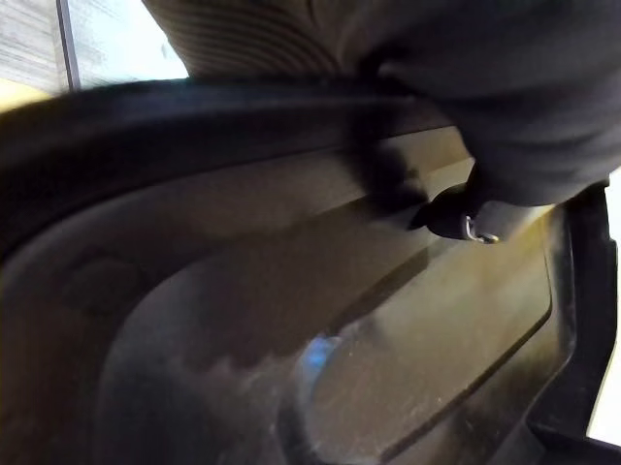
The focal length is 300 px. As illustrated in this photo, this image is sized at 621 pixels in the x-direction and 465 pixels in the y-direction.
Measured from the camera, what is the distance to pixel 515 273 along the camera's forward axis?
180 mm

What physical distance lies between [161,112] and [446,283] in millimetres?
127

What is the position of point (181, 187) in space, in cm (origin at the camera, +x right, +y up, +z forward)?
(-3.1, 1.4, 6.9)

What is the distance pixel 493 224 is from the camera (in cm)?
9.2

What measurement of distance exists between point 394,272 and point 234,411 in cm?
7.3

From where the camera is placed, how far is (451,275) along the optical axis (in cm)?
14.0

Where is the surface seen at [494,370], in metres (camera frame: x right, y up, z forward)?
(0.098, -0.067, 0.169)

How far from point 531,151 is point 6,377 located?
4.41 inches

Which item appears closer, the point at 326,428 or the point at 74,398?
the point at 74,398

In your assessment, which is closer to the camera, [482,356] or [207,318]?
[207,318]

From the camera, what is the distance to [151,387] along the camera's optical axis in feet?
0.25

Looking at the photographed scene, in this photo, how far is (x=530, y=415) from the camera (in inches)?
8.08

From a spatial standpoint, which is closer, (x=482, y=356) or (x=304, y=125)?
(x=304, y=125)

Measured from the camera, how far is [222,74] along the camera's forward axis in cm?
7.6

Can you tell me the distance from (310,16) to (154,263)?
0.205 ft

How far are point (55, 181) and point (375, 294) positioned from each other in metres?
0.10

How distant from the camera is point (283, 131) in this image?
7.6 centimetres

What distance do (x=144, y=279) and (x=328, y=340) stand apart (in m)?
0.06

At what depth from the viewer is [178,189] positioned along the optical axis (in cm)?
6.9

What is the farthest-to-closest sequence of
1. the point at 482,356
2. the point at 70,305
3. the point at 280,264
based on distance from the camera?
the point at 482,356 > the point at 280,264 > the point at 70,305

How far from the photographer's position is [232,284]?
8.3 cm

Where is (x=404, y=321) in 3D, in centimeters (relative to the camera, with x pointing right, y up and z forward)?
(3.6, -2.9, 12.5)

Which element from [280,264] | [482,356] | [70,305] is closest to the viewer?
[70,305]
